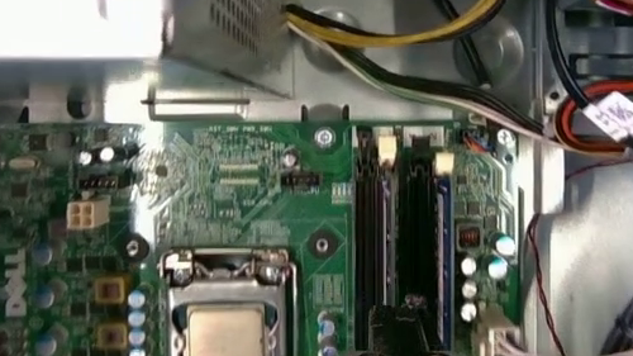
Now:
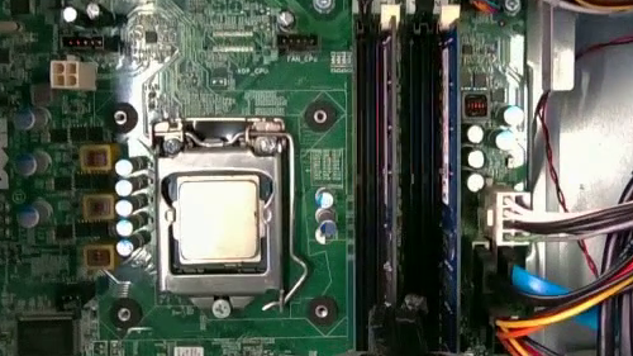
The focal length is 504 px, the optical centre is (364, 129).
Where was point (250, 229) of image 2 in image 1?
[255, 355]
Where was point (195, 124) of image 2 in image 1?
[204, 256]
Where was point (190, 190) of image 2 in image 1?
[199, 319]
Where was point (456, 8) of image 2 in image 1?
[449, 154]
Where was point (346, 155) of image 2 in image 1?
[346, 280]
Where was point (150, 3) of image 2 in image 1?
[160, 139]
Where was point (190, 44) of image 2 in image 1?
[198, 178]
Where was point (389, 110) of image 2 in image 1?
[387, 241]
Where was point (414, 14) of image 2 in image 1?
[411, 153]
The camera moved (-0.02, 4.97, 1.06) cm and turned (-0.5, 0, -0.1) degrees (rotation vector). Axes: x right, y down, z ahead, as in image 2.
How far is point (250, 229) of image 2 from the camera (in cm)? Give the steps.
Match in image 1: (255, 355)
Lens distortion: small
With the camera's turn undone = (255, 355) rotated by (0.5, 0, 0.1) degrees = (255, 350)
Parallax in y = 350 - 229 = 121 px
Pixels from centre = 350 - 129 = 221 px
Depth = (focal length * move down - pixels from centre * move ahead) / parallax = (504 * 4.97 - 221 * 1.06) / 121 = (2504.88 - 234.26) / 121 = 2270.62 / 121 = 18.8 cm
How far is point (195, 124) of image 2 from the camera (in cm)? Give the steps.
Match in image 1: (204, 256)
Lens distortion: small
With the camera's turn undone = (204, 256) rotated by (0.5, 0, 0.1) degrees = (204, 251)
Parallax in y = 251 - 124 = 127 px
Pixels from centre = 251 - 129 = 122 px
Depth = (focal length * move down - pixels from centre * move ahead) / parallax = (504 * 4.97 - 122 * 1.06) / 127 = (2504.88 - 129.32) / 127 = 2375.56 / 127 = 18.7 cm
